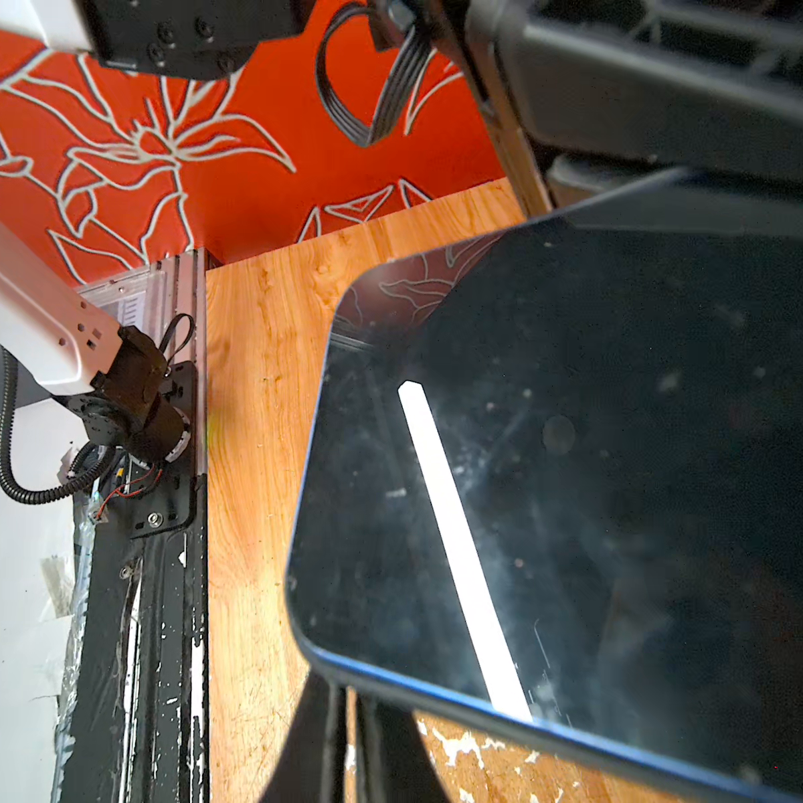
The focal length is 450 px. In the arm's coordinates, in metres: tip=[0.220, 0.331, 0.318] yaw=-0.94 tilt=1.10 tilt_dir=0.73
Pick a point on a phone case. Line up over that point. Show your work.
Phone case: pixel (349, 668)
Going straight down, the gripper lands at: (345, 645)
Offset right in the picture ≈ 0.007 m
Offset up in the picture ≈ -0.008 m
Picture right, in the arm's axes = (cos(yaw), sin(yaw)) = (cos(-0.94), sin(-0.94)) = (0.590, -0.808)
Picture up, in the arm's axes = (-sin(yaw), cos(yaw)) = (0.808, 0.590)
Move = offset right × picture right + offset up × picture up = 0.007 × (0.590, -0.808) + (-0.008) × (0.808, 0.590) = (-0.002, -0.010) m
Goal = tip + move = (0.220, 0.331) + (-0.002, -0.010) = (0.218, 0.321) m
Distance to move = √((-0.002)² + (-0.010)²) = 0.010 m
Lined up already (within 0.02 m)? 0.010 < 0.02, so yes
